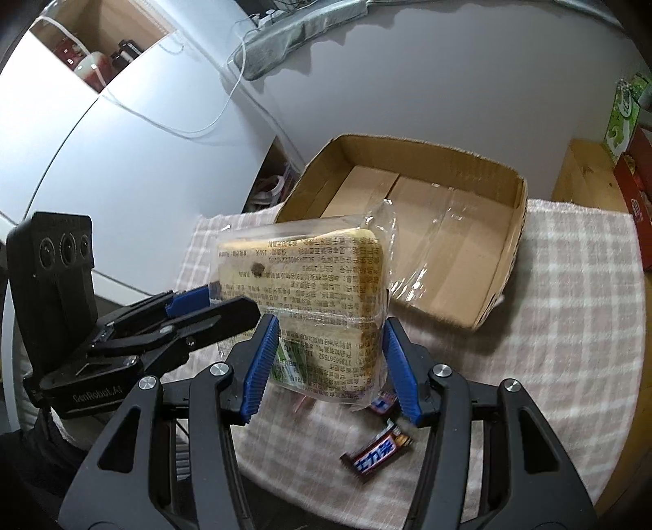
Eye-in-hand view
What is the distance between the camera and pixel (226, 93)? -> 569 mm
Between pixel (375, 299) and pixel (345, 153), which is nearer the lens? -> pixel (375, 299)
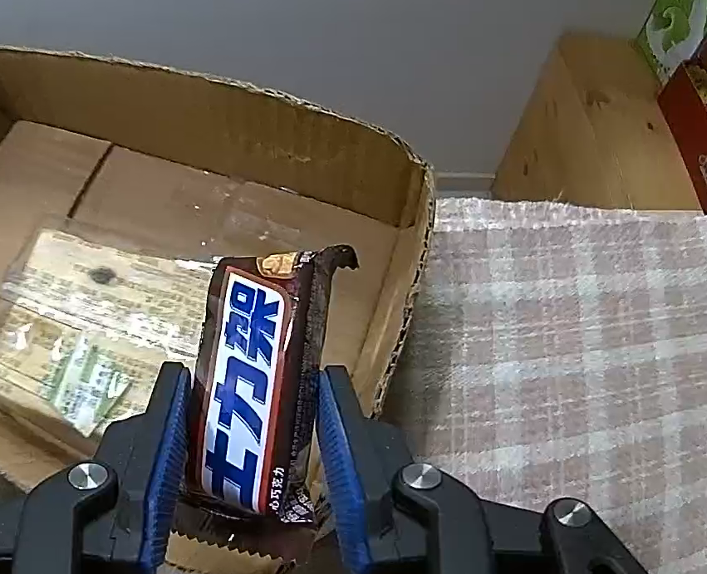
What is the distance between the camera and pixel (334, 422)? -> 100 mm
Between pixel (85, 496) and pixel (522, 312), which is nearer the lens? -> pixel (85, 496)
